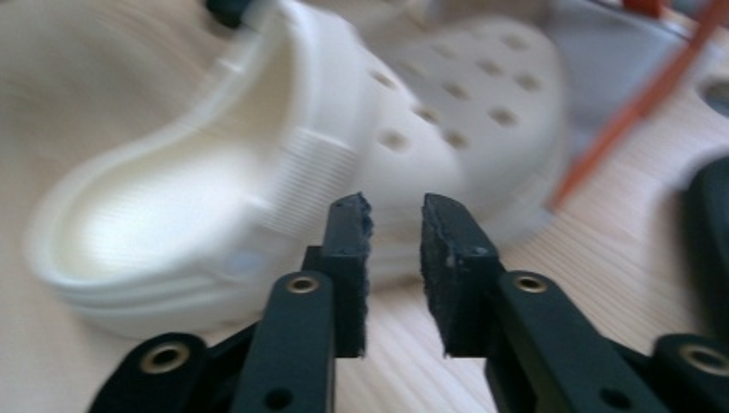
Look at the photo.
Could you check if the spot at pixel column 459, row 338 is closer to the camera than 10 centimetres? Reply YES or NO.
YES
Which is nearer in depth, the spot at pixel column 678, row 315 or the spot at pixel column 581, row 98?
the spot at pixel column 678, row 315
farther from camera: the spot at pixel column 339, row 279 or the spot at pixel column 637, row 19?
the spot at pixel column 637, row 19
Please tell me the depth of the spot at pixel column 64, row 154 as seen from the camera.
25.3 centimetres
Is the spot at pixel column 482, row 167 more distant from the camera than 30 centimetres? Reply YES or NO.
NO
If you measured straight from the spot at pixel column 678, row 315 to the spot at pixel column 459, row 338 with a ruler, what would you get?
16.9 centimetres
